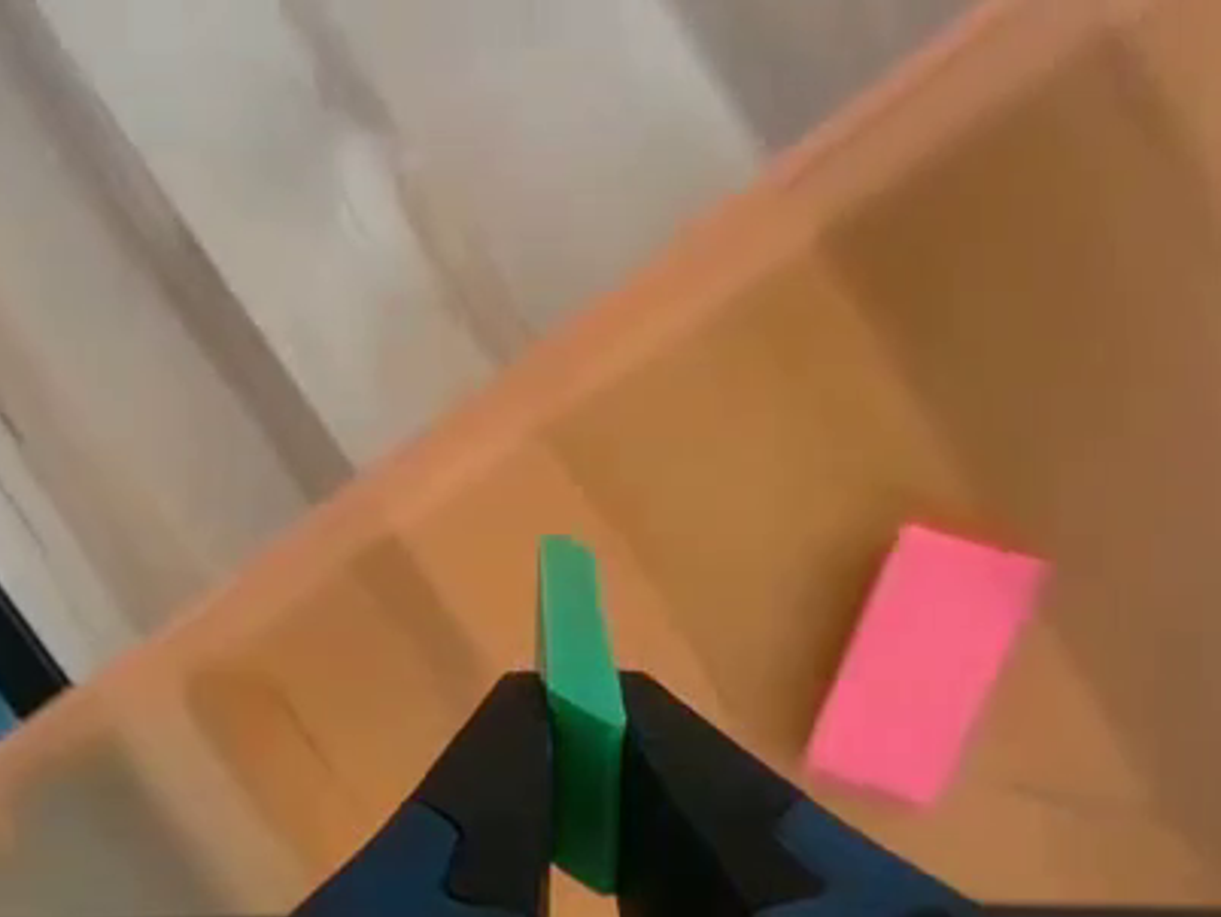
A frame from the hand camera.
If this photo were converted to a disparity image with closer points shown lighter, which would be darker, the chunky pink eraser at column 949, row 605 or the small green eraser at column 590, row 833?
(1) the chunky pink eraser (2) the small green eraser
1
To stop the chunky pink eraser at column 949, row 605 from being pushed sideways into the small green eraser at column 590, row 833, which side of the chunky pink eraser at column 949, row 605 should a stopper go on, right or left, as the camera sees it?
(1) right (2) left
2
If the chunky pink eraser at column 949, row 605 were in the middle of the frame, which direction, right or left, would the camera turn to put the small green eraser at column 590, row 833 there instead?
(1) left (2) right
1
